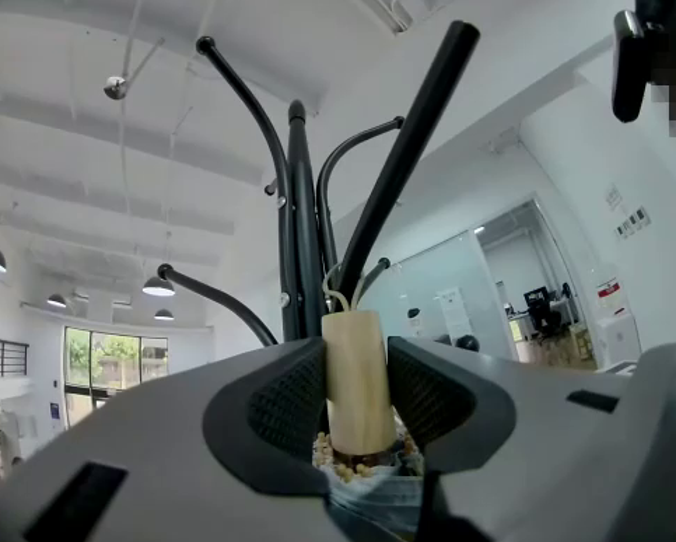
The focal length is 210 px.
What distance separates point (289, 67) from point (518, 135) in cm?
289.3

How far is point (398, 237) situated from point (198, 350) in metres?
5.58

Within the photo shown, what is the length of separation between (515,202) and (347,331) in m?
3.01

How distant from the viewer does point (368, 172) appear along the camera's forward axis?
4.183 feet

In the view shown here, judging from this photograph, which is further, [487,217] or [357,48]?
[487,217]

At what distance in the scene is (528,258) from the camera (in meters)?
3.83

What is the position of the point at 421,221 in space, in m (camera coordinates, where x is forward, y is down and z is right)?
(2.968, -0.720, 1.265)

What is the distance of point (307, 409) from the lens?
0.10 meters

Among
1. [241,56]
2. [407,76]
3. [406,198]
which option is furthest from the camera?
[406,198]

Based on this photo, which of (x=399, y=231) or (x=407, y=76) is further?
(x=399, y=231)

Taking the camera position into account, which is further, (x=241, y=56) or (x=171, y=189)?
(x=171, y=189)

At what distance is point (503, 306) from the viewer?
219.6cm

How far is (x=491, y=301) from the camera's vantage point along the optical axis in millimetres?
2282

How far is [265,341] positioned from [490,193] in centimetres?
308.0

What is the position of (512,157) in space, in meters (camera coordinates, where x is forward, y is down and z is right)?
(1.971, -1.407, 2.280)

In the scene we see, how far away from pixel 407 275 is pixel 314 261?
322.9 centimetres

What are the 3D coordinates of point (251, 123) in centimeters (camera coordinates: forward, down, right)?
(194.1, -160.5, -100.9)

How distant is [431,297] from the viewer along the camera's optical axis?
288.9 cm

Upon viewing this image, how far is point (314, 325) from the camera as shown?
0.16 meters

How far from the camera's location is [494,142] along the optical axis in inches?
81.20

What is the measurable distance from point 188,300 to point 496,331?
6289 mm

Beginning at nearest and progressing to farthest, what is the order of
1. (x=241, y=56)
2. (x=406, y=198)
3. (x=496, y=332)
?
(x=241, y=56)
(x=496, y=332)
(x=406, y=198)

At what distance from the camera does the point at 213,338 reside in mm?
5433
